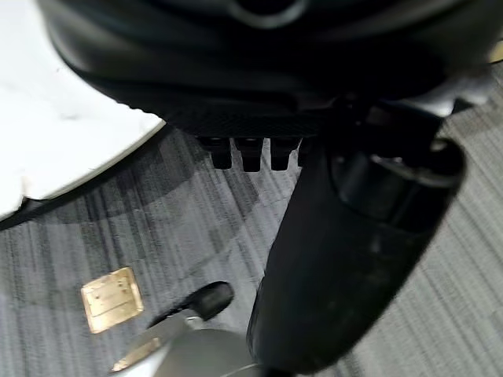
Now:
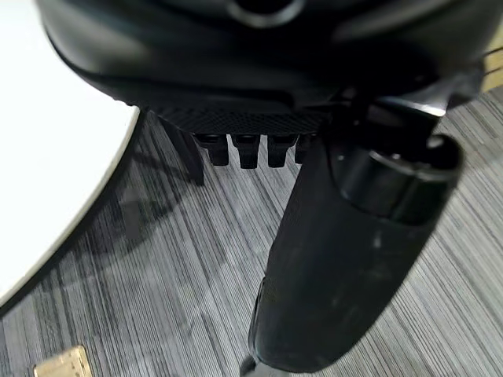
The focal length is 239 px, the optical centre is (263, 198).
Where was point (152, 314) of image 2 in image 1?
[193, 242]
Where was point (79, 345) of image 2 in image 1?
[126, 267]
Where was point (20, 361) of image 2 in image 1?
[67, 281]
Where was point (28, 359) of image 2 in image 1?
[76, 279]
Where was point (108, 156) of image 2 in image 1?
hidden
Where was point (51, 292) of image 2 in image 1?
[98, 222]
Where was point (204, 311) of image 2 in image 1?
[240, 241]
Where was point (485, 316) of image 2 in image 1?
[485, 254]
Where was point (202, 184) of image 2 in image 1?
hidden
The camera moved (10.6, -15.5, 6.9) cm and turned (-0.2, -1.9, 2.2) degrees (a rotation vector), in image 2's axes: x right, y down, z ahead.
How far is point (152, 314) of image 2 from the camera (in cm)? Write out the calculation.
Same point in image 1: (193, 242)
Lens distortion: small
Corrected for the turn = (193, 242) rotated by (0.2, 1.9, -2.2) degrees = (203, 243)
Parallax in y = 243 - 314 = -71 px
Pixels from centre = 243 - 198 = 45 px
Depth = (focal length * move down - pixels from centre * move ahead) / parallax = (239 * (-15.5) - 45 * 6.9) / (-71) = (-3704.5 - 310.5) / (-71) = -4015 / (-71) = 56.5 cm
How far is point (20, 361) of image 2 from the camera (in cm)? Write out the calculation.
Same point in image 1: (67, 281)
Lens distortion: too large to triangulate
Estimated depth: about 53.1 cm
